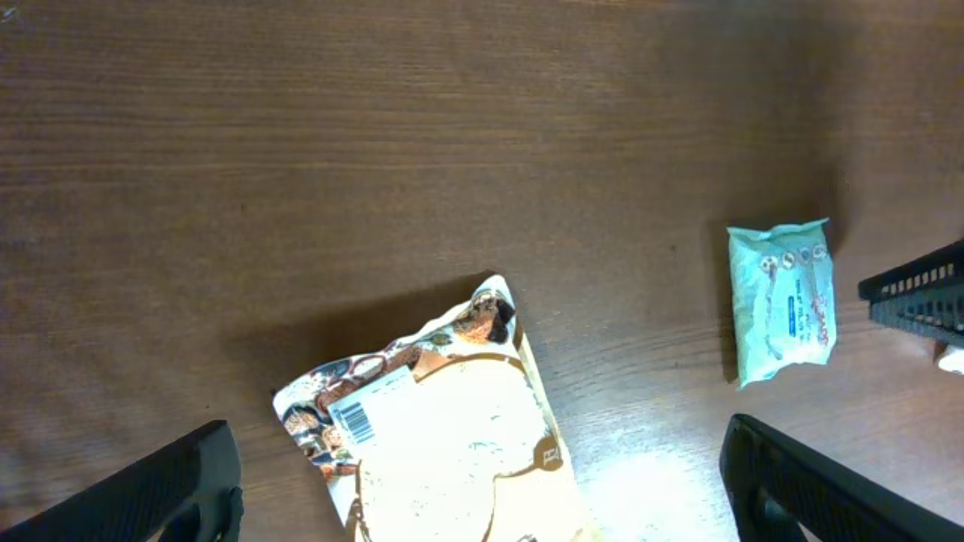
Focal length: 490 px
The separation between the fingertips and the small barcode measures 19.5 cm.
